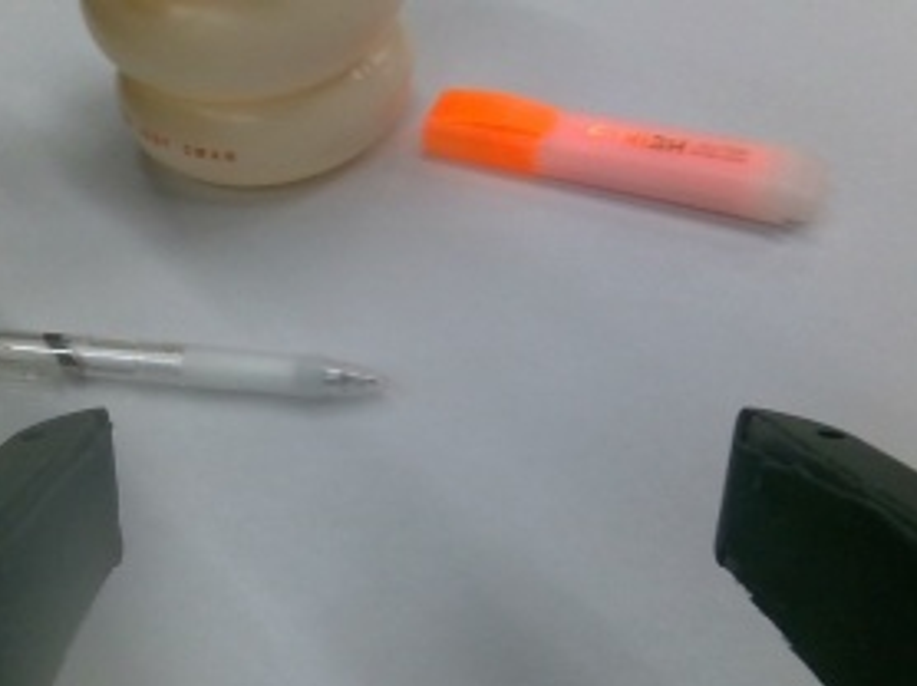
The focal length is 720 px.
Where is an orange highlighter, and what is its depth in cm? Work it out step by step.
Location: (747, 179)
Edge pixels: (429, 116), (824, 195)
Size in the image = √((824 − 429)² + (195 − 116)²) = 403 px
Real size ≈ 11.9 cm
Depth = focal length × real size / size in the image = 720 × 11.9 / 403 = 21.3 cm
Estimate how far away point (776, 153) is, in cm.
20.7
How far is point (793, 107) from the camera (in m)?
0.241
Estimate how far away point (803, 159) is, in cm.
20.6
